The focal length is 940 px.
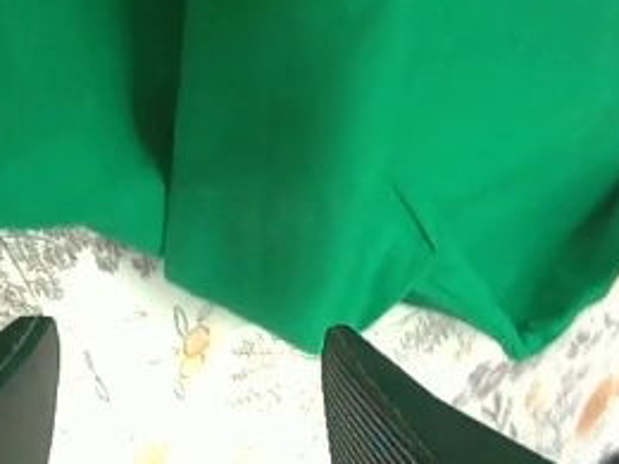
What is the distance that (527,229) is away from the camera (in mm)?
384

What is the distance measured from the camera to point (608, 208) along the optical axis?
42.8 cm

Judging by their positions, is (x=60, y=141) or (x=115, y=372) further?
(x=115, y=372)

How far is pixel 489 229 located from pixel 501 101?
0.054 metres

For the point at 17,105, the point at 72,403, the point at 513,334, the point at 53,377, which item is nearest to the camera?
the point at 53,377

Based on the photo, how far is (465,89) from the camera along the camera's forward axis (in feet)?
1.000

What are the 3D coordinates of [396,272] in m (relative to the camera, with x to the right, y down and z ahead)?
(0.023, 0.011, 0.257)

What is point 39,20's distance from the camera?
0.170m

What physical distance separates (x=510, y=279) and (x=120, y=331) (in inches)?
7.99

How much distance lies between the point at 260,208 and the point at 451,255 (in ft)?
0.400

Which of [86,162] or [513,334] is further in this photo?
[513,334]

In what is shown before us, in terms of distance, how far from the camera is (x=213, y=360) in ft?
0.869

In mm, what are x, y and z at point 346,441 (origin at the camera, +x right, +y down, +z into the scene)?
(5, 27, 124)

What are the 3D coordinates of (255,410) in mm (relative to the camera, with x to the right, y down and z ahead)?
(-17, 56, 293)

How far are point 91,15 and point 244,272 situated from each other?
0.209ft

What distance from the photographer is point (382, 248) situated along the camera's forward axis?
0.823 ft

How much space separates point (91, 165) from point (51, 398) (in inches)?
2.45

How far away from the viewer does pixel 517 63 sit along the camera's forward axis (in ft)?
1.064

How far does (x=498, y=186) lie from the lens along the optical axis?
35.0cm

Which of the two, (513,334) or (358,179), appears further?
(513,334)

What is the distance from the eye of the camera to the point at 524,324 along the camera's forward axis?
38.0 cm

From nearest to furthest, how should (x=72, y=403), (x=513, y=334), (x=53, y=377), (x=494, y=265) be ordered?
(x=53, y=377)
(x=72, y=403)
(x=513, y=334)
(x=494, y=265)
